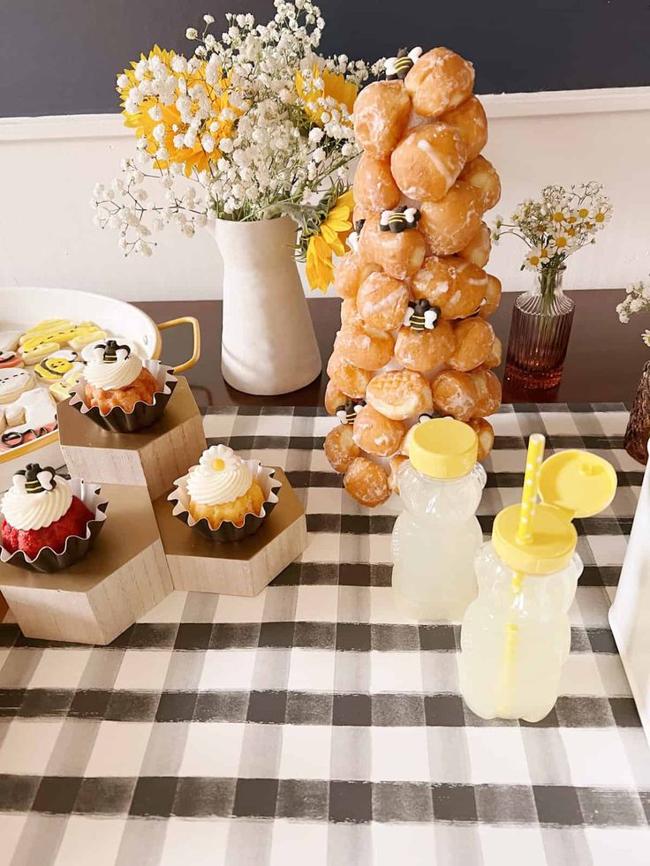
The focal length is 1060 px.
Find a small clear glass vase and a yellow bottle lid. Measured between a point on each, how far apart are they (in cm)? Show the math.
Small clear glass vase: at (540, 333), depth ≈ 109.4 cm
Yellow bottle lid: at (555, 512), depth ≈ 71.7 cm
Difference across the image ≈ 17.0 cm
Depth difference = 109.4 - 71.7 = 37.7 cm
Distance = √(difference across the image² + depth difference²) = √(17.0² + 37.7²) = 41.4 cm
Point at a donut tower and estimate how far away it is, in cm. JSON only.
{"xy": [413, 274], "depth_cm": 85.9}
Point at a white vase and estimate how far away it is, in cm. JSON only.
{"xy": [265, 310], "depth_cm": 106.4}
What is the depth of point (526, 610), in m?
0.745
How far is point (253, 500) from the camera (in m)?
0.879
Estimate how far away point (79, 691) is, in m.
0.827
